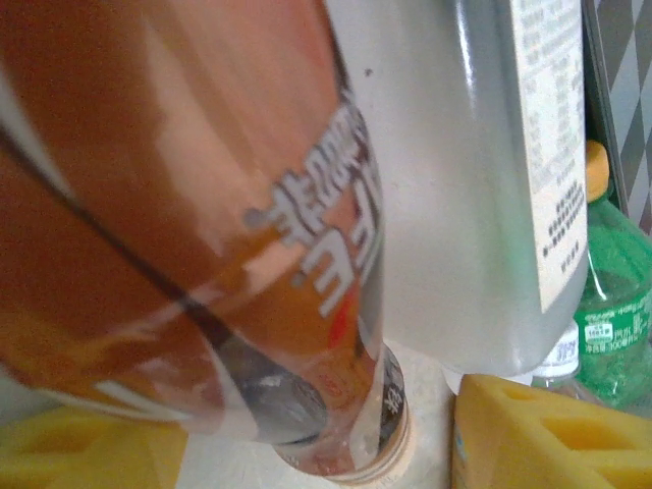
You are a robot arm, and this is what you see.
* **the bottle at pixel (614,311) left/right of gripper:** right
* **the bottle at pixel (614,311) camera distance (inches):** 7
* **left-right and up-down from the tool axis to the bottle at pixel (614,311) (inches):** 5 to the right and 1 down
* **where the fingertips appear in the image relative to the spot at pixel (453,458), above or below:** above
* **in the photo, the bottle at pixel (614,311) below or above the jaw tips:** above
